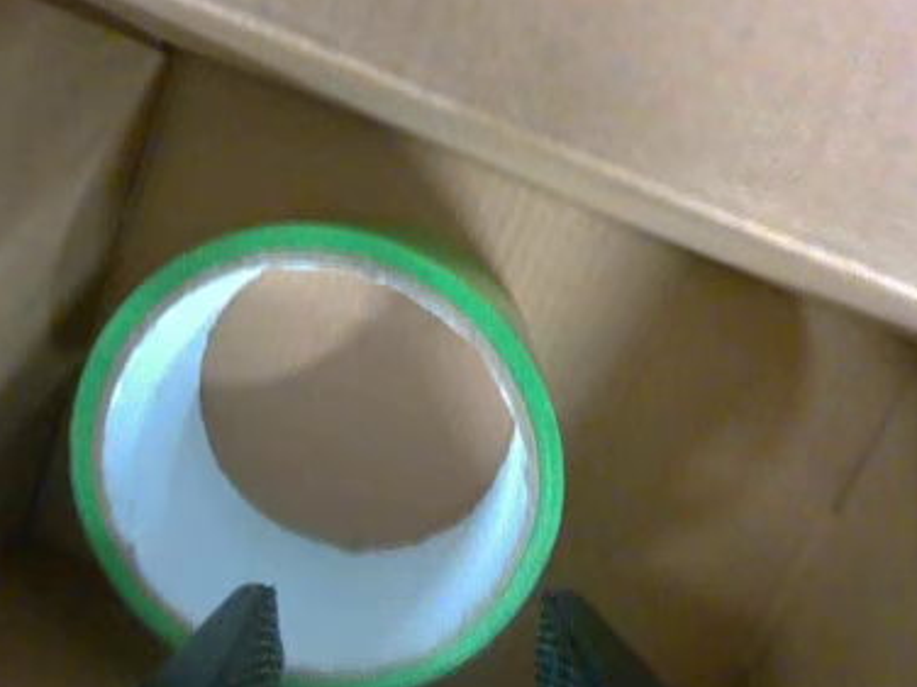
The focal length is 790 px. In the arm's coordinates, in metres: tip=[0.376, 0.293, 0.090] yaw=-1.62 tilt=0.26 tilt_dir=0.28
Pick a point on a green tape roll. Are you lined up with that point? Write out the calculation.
Green tape roll: pixel (398, 612)
Going straight down, the gripper lands at: (447, 405)
Gap right in the image: about -0.008 m
Gap up in the image: about -0.037 m
Image right, in the arm's axes = (cos(yaw), sin(yaw)) = (cos(-1.62), sin(-1.62)) = (-0.049, -0.999)
Image up, in the arm's axes = (-sin(yaw), cos(yaw)) = (0.999, -0.049)
Move = gap right * image right + gap up * image up = -0.008 * (-0.049, -0.999) + (-0.037) * (0.999, -0.049) = (-0.037, 0.010) m
Target = tip + move = (0.376, 0.293) + (-0.037, 0.010) = (0.339, 0.303) m
Distance to move = sqrt((-0.037)^2 + 0.010^2) = 0.038 m
Lined up (within 0.02 m)? 0.038 >= 0.02, so no
